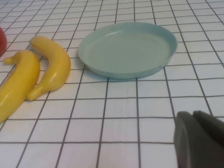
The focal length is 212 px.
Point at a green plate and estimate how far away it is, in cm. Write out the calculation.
Position in the image: (127, 49)
Edges: (77, 50), (175, 50)
Span in the image = 175 - 77 = 98 px
Physical span ~ 20.0 cm
Depth = focal length * physical span / span in the image = 212 * 20.0 / 98 = 43.3 cm
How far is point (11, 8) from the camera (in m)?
0.810
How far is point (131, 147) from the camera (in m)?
0.276
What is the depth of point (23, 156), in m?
0.284
